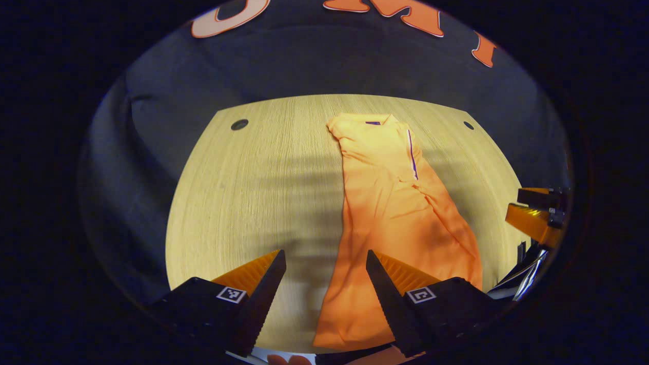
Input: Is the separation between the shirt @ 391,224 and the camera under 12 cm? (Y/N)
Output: N
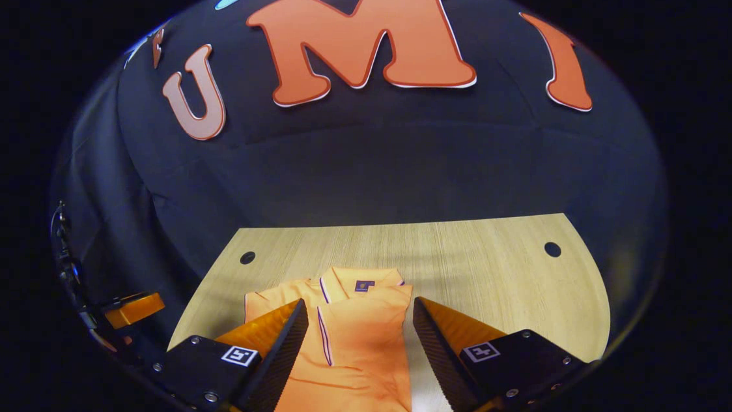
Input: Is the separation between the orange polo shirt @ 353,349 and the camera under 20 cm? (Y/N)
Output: N
